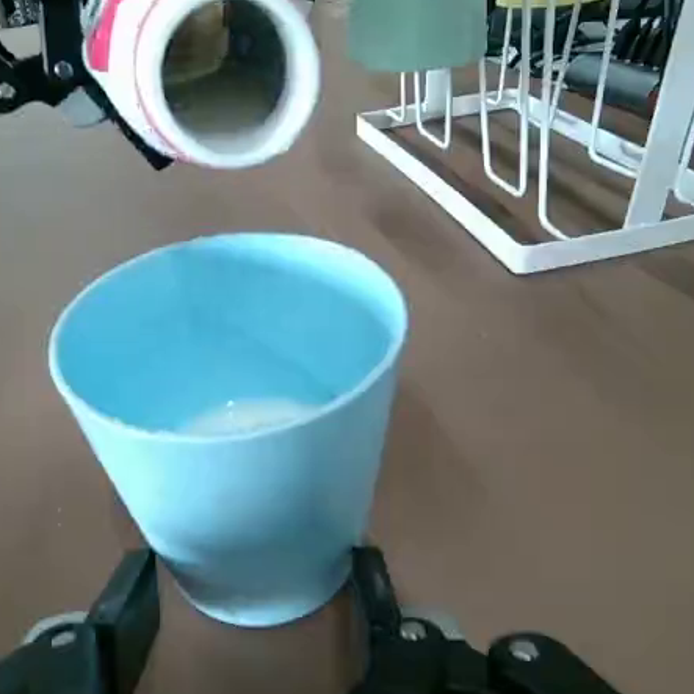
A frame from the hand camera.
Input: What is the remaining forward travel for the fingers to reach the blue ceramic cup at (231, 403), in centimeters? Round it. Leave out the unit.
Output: 2
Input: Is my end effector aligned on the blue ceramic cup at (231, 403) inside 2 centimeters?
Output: Nope
